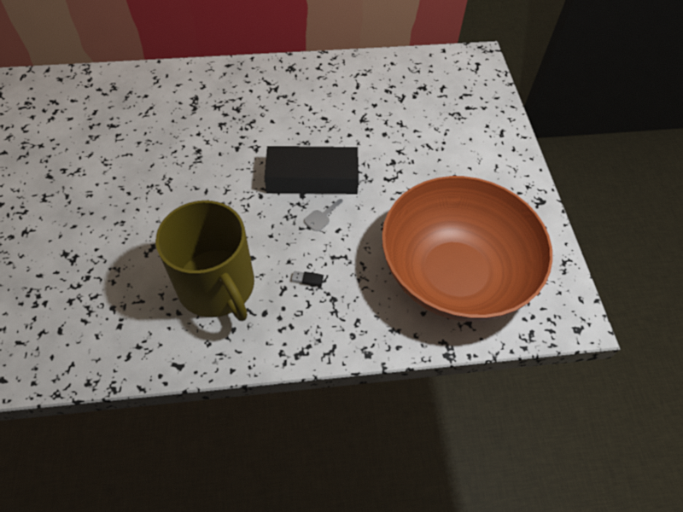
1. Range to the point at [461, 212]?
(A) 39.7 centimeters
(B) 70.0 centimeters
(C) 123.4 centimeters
(B) 70.0 centimeters
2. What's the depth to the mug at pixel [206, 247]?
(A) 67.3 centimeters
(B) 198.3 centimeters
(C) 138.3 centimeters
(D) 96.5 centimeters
(A) 67.3 centimeters
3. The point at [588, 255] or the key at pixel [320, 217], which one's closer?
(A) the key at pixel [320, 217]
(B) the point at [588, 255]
(A) the key at pixel [320, 217]
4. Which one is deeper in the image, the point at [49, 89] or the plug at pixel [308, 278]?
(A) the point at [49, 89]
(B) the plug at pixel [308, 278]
(A) the point at [49, 89]
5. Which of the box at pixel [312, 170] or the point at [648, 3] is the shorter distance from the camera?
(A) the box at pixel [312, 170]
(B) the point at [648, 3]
(A) the box at pixel [312, 170]
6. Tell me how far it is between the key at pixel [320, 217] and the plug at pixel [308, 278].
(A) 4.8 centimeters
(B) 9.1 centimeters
(B) 9.1 centimeters
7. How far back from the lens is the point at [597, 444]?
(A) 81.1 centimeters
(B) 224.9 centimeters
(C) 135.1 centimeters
(C) 135.1 centimeters
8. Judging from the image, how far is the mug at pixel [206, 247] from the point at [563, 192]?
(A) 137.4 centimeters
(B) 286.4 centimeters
(A) 137.4 centimeters
